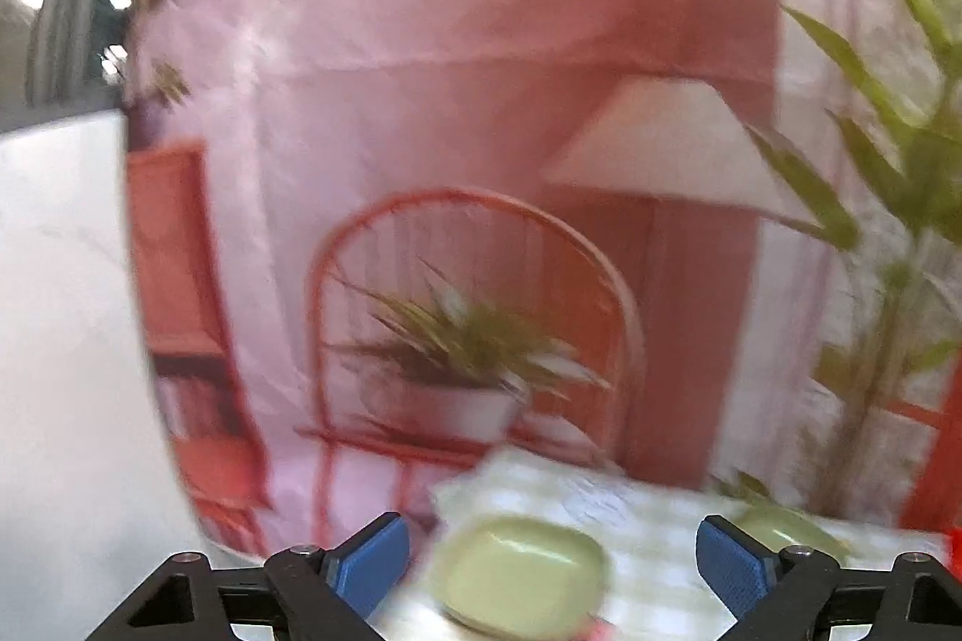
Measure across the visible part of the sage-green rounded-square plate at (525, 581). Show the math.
Real size ≈ 16.1 cm
Edge pixels: (433, 558), (602, 600)
Size in pixels = sqrt((602 - 433)^2 + (600 - 558)^2) = 174 px
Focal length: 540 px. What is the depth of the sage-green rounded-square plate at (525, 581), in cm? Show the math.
Depth = focal length * real size / size in pixels = 540 * 16.1 / 174 = 50.0 cm
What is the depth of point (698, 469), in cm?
69.2
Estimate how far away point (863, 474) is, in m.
0.625
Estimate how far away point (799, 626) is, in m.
0.070
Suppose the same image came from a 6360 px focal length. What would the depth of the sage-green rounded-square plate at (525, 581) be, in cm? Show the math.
Depth = focal length * real size / size in pixels = 6360 * 16.1 / 174 = 588.5 cm
